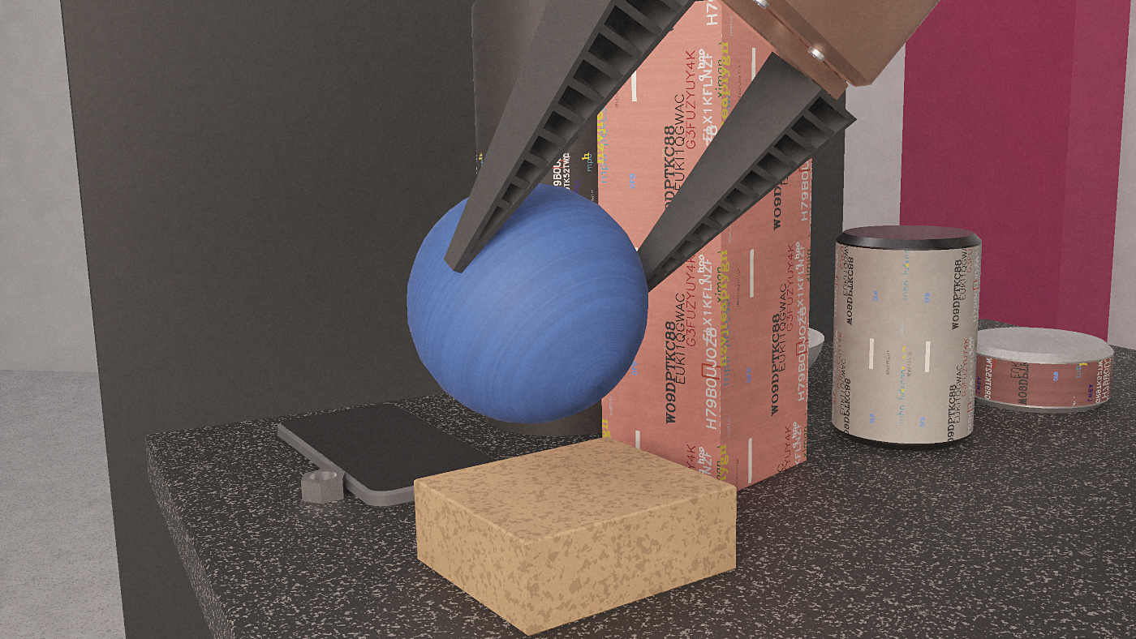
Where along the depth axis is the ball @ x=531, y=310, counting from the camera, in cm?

28.1 centimetres.

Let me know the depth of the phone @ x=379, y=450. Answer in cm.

57.9 centimetres.

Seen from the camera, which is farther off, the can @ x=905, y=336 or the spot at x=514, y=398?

The can @ x=905, y=336.

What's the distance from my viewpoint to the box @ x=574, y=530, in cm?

39.5 centimetres.

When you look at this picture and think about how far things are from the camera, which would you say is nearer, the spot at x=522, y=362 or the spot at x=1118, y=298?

The spot at x=522, y=362.

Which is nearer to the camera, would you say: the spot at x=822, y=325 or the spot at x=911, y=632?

The spot at x=911, y=632.

